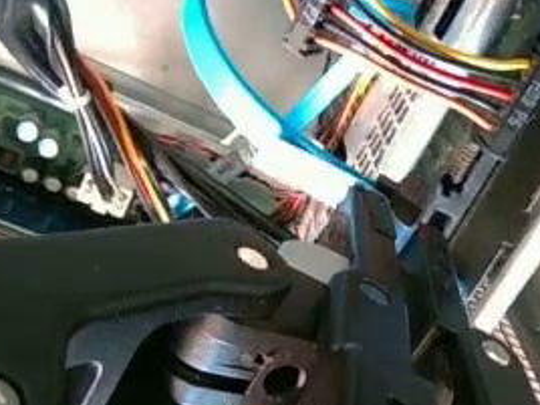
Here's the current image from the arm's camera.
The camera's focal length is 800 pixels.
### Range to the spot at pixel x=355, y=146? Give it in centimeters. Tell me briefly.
Around 24.5 cm.

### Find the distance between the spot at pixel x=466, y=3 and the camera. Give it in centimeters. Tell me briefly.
The spot at pixel x=466, y=3 sits about 19.9 cm away.

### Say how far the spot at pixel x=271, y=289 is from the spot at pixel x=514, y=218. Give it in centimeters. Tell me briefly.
About 9.8 cm, straight-line.

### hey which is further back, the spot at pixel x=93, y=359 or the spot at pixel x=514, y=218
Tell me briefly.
The spot at pixel x=514, y=218.

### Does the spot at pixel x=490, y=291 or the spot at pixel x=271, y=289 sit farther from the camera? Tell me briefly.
The spot at pixel x=490, y=291 is the more distant one.

